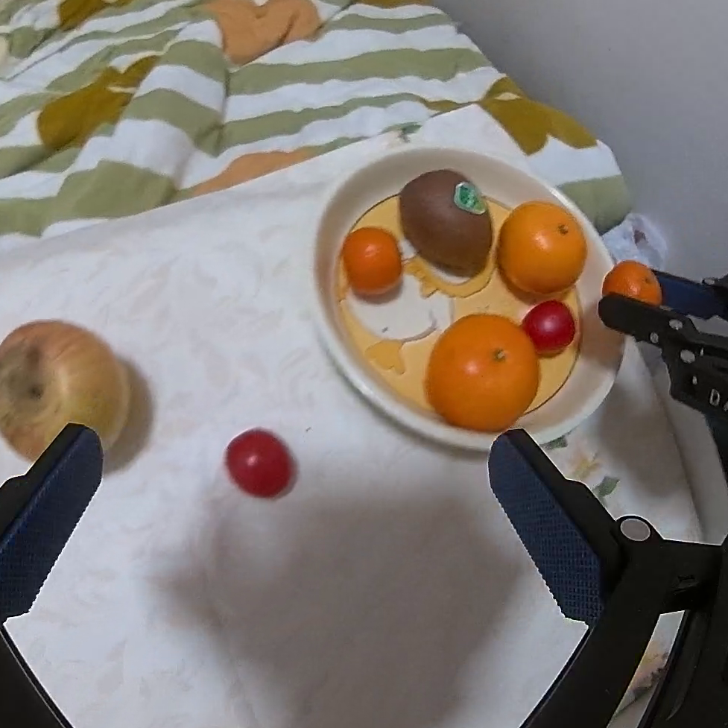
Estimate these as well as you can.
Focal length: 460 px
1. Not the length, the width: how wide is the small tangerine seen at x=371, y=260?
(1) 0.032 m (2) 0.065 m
1
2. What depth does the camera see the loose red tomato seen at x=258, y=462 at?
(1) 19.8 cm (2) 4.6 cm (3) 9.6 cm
1
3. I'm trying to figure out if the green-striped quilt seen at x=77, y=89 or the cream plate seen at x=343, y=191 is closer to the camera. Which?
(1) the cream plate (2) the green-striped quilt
1
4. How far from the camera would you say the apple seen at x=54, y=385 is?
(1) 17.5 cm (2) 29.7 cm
1
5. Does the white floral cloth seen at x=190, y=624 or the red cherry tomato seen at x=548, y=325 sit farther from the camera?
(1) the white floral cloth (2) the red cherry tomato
2
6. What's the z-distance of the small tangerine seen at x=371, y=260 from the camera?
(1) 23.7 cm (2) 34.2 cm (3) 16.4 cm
1
